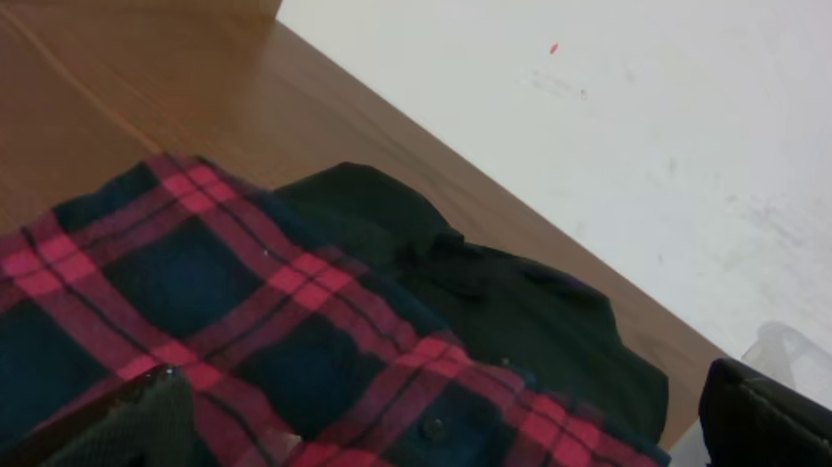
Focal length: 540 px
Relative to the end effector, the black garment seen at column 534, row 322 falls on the right.
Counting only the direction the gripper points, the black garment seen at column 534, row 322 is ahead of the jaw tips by 9 inches.
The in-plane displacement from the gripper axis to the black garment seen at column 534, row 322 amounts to 3 inches to the right and 7 inches down.
